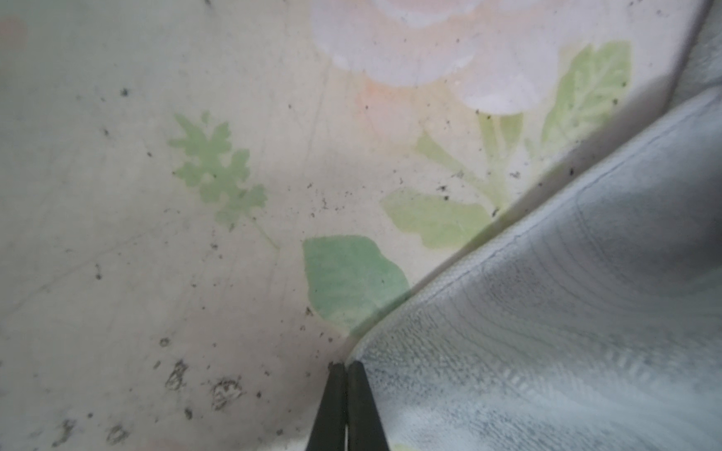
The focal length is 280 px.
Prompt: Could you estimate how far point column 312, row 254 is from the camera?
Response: ~9.5 cm

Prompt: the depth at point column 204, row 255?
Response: ~8.7 cm

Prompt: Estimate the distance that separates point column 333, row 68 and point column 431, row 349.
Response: ~9.8 cm

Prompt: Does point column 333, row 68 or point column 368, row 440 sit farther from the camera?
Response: point column 333, row 68

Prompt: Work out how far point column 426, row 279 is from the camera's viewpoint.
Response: ~10.5 cm

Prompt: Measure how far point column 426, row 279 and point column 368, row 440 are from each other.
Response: ~5.4 cm

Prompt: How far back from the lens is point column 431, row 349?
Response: ~10.4 cm

